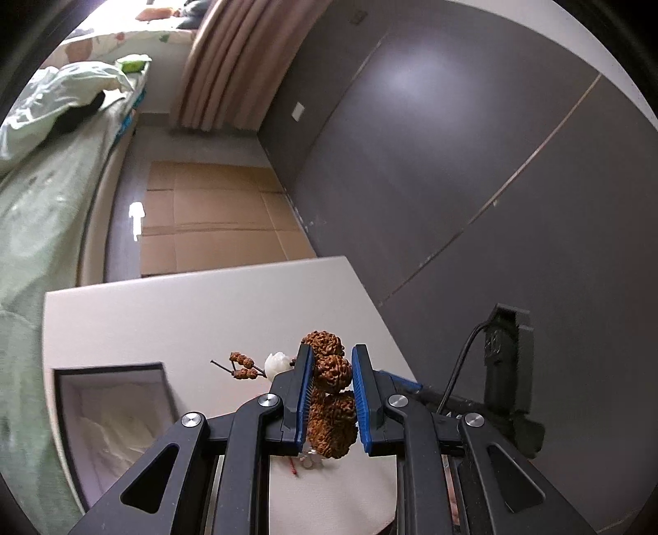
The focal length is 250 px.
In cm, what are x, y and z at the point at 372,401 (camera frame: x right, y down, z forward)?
(1.3, 3.6, 7.3)

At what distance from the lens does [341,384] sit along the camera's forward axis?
0.347 feet

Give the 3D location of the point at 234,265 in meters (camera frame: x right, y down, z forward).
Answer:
(-0.335, -0.071, 0.831)

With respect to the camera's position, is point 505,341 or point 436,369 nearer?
point 505,341

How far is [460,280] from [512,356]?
485 millimetres

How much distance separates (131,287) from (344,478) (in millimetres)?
304

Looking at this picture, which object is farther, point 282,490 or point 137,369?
point 282,490

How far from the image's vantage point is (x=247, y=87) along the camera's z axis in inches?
41.65

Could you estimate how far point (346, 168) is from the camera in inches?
33.87

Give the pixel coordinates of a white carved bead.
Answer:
[276, 363]

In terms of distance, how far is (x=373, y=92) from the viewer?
70.1 cm

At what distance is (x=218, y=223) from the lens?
89.5 centimetres

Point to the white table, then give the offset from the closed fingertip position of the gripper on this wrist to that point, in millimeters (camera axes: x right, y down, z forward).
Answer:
(165,321), offset (-169, 2, 86)

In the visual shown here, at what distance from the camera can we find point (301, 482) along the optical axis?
19.0 cm

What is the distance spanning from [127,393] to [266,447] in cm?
18.0

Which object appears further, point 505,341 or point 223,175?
point 223,175

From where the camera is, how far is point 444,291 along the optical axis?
631 mm

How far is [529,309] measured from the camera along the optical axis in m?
0.449

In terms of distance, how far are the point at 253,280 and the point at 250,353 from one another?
9.3 cm
